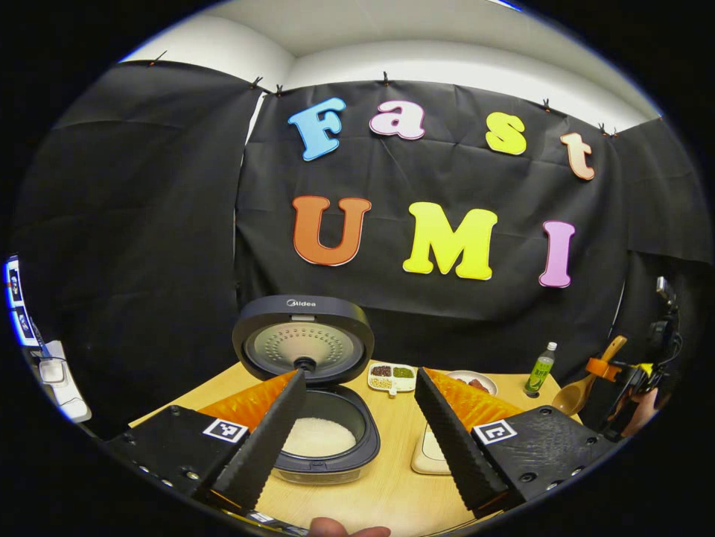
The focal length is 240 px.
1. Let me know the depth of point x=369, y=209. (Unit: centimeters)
roughly 86.6 centimeters
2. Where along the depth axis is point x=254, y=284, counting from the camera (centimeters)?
roughly 100.2 centimeters
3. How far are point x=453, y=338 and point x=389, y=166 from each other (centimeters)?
roughly 78.5 centimeters
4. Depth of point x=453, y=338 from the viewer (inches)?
roughly 31.6 inches
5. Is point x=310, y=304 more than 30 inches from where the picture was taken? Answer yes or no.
no
